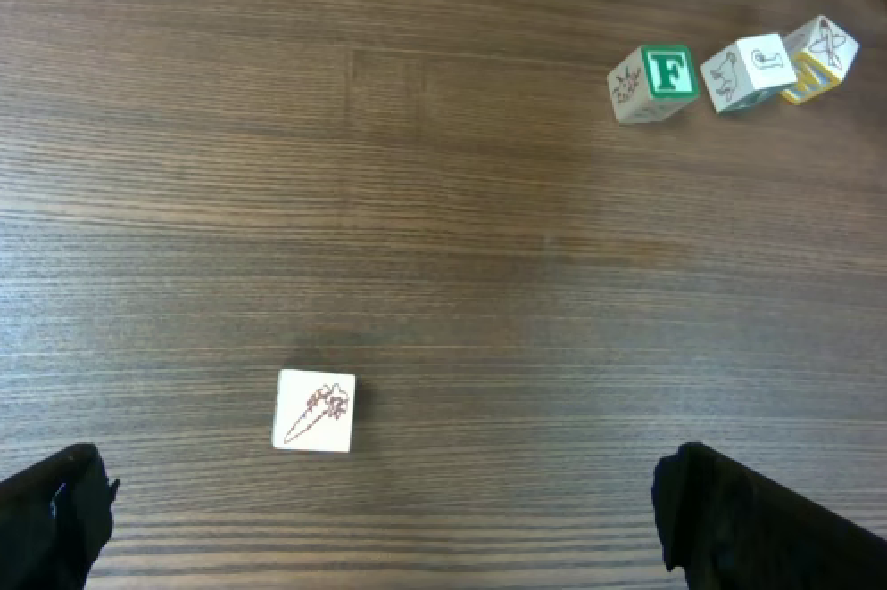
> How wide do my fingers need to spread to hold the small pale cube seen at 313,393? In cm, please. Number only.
2.9
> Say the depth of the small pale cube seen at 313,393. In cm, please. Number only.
22.4
